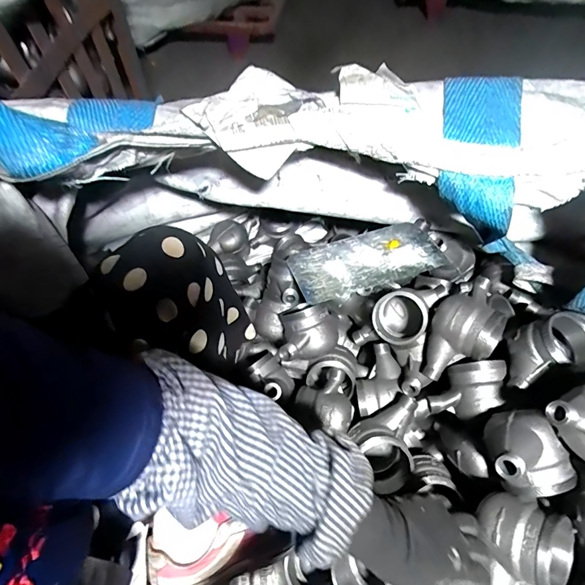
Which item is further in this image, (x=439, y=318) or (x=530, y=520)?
(x=439, y=318)

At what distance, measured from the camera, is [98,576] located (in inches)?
12.55

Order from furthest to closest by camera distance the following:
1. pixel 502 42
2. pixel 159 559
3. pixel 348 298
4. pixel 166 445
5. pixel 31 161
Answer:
pixel 502 42 > pixel 348 298 > pixel 159 559 > pixel 31 161 > pixel 166 445

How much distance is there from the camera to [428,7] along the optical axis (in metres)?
1.691

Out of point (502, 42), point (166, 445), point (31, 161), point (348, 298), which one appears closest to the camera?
point (166, 445)

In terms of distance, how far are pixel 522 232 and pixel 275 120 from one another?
509 millimetres

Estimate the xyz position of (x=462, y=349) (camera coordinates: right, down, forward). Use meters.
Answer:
(0.232, 0.077, 0.534)

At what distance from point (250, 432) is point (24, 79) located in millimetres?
800

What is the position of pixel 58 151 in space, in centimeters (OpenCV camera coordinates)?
(-24.9, -15.0, 41.7)

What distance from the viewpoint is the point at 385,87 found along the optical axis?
19.70 inches

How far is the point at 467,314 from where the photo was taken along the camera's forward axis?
533 millimetres

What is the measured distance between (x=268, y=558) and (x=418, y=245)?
0.502 meters

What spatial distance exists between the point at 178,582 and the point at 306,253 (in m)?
0.470

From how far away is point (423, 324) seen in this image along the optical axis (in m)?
0.584

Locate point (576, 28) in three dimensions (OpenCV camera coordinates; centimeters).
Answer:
(117.5, -109.0, 161.9)

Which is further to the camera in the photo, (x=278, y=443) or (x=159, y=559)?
(x=159, y=559)

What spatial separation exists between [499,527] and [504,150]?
1.450 ft

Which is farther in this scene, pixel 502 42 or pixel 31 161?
pixel 502 42

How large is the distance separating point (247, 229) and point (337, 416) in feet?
1.695

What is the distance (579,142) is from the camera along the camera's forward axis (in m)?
0.478

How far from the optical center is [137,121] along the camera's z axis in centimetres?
52.6

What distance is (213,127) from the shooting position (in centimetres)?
46.7

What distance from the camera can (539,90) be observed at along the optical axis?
505 millimetres
